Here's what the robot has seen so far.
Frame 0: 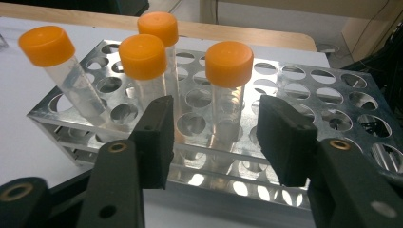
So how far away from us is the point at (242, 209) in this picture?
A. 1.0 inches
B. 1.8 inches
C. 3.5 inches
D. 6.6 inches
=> D. 6.6 inches
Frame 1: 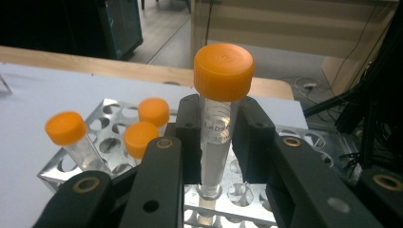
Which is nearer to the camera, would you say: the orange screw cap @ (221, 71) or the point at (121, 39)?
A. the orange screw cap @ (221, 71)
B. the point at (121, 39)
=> A. the orange screw cap @ (221, 71)
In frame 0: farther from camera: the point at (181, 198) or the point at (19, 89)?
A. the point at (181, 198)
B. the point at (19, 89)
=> B. the point at (19, 89)
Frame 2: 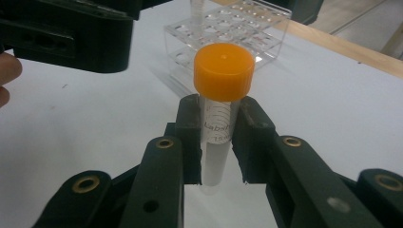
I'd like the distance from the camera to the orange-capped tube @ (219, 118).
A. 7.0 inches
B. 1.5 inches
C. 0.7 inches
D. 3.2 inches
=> D. 3.2 inches
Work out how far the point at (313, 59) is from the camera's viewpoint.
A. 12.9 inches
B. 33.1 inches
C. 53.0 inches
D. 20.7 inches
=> A. 12.9 inches
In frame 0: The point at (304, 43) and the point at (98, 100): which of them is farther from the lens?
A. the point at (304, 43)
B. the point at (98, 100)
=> A. the point at (304, 43)
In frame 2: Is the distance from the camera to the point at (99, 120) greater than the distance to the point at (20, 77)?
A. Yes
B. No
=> B. No
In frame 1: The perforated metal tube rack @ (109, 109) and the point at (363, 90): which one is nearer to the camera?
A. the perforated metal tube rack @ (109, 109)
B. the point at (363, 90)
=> A. the perforated metal tube rack @ (109, 109)
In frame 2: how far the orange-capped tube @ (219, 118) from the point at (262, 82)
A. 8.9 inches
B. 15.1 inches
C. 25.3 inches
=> A. 8.9 inches
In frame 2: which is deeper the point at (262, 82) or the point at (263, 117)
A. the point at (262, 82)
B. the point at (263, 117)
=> A. the point at (262, 82)
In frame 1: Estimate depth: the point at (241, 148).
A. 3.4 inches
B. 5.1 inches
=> A. 3.4 inches
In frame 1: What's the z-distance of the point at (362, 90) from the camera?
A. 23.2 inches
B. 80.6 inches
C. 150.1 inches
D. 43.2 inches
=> D. 43.2 inches
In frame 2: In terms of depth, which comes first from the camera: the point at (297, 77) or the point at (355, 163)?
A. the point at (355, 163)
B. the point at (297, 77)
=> A. the point at (355, 163)
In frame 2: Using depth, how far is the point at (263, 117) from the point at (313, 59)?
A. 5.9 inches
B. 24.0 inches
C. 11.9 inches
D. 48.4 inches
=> C. 11.9 inches
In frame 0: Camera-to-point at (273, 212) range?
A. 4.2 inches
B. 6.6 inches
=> B. 6.6 inches
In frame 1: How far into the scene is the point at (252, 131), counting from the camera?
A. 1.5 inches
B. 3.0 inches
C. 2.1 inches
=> B. 3.0 inches
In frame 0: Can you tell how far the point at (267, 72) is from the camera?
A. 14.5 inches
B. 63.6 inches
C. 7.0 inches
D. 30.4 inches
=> C. 7.0 inches
